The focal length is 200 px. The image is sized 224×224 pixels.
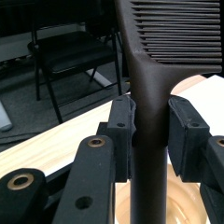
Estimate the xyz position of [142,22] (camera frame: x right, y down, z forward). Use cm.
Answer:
(1.6, -4.6, 10.4)

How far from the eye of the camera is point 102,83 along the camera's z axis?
1683mm

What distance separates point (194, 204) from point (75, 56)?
41.87 inches

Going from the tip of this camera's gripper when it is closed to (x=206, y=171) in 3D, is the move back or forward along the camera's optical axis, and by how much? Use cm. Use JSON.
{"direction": "back", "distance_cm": 3.7}

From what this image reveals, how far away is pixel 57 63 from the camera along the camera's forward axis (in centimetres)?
108.5

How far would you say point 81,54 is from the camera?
3.800 feet

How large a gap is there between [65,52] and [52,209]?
3.877ft

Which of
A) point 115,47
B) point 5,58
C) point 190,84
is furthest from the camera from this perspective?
point 5,58

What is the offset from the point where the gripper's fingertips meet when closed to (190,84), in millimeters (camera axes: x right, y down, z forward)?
(173, -70, 374)

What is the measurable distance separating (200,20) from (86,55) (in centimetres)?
109.6

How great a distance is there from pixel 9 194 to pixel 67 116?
1.382 metres

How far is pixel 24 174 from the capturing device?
6.6 cm

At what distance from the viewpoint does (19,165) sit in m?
0.347

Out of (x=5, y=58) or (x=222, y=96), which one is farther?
(x=5, y=58)

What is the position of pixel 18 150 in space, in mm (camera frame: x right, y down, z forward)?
(-162, 68, 373)

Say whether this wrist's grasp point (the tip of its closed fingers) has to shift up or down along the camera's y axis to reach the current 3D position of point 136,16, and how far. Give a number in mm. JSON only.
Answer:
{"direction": "up", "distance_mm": 52}

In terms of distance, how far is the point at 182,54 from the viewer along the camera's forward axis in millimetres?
103

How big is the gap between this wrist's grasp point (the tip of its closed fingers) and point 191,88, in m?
0.397

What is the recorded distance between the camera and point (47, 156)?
35.9 centimetres

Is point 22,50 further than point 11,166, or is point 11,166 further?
point 22,50

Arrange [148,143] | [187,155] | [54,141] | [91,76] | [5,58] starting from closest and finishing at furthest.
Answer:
[187,155] < [148,143] < [54,141] < [5,58] < [91,76]

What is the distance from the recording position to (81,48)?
1.221 metres

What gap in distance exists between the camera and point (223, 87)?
1.528ft

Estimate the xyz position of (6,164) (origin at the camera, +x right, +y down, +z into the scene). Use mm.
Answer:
(-170, 86, 351)

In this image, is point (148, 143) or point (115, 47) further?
point (115, 47)

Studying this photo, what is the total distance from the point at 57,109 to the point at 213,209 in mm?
1186
